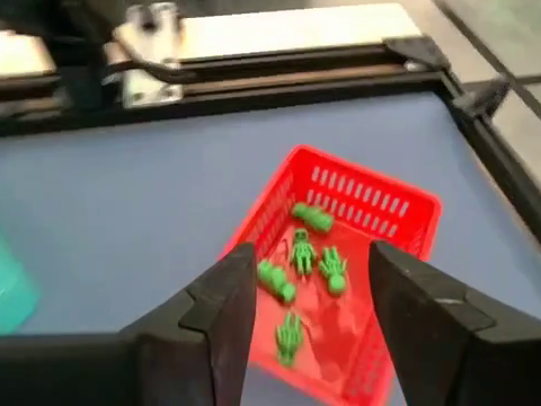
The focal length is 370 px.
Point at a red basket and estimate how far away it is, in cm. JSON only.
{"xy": [367, 209], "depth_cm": 28.5}
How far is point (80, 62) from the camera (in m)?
0.32
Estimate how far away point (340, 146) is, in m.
0.36
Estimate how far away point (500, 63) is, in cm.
177.5
